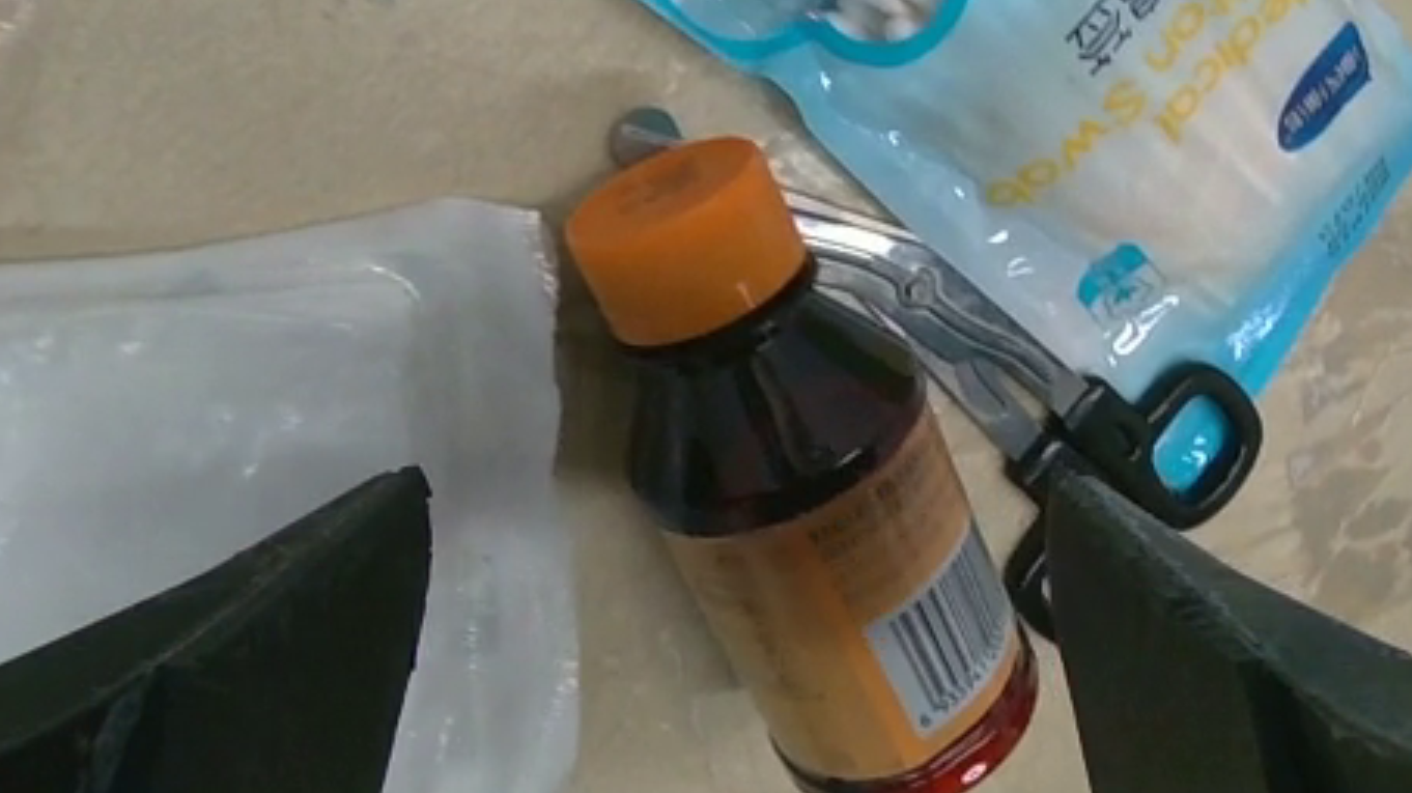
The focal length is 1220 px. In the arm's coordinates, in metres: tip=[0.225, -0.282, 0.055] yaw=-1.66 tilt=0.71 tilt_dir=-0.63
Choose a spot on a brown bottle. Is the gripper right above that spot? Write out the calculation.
Brown bottle: pixel (791, 468)
Where the gripper would land: (691, 457)
Offset right in the picture ≈ 0.011 m
Offset up in the picture ≈ 0.000 m
Picture right, in the arm's axes = (cos(yaw), sin(yaw)) = (cos(-1.66), sin(-1.66)) = (-0.089, -0.996)
Picture up, in the arm's axes = (-sin(yaw), cos(yaw)) = (0.996, -0.089)
Move = offset right × picture right + offset up × picture up = 0.011 × (-0.089, -0.996) + 0.000 × (0.996, -0.089) = (-0.001, -0.011) m
New position = tip + move = (0.225, -0.282) + (-0.001, -0.011) = (0.224, -0.293) m
Distance to move = √((-0.001)² + (-0.011)²) = 0.011 m
Lined up (within 0.02 m)? 0.011 < 0.02, so yes
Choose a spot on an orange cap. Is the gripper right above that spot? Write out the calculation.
Orange cap: pixel (688, 241)
Where the gripper would land: (691, 457)
Offset right in the picture ≈ -0.001 m
Offset up in the picture ≈ 0.030 m
Picture right, in the arm's axes = (cos(yaw), sin(yaw)) = (cos(-1.66), sin(-1.66)) = (-0.089, -0.996)
Picture up, in the arm's axes = (-sin(yaw), cos(yaw)) = (0.996, -0.089)
Move = offset right × picture right + offset up × picture up = -0.001 × (-0.089, -0.996) + 0.030 × (0.996, -0.089) = (0.030, -0.002) m
New position = tip + move = (0.225, -0.282) + (0.030, -0.002) = (0.255, -0.284) m
Distance to move = √(0.030² + (-0.002)²) = 0.030 m
Lined up (within 0.02 m)? 0.030 ≥ 0.02, so no
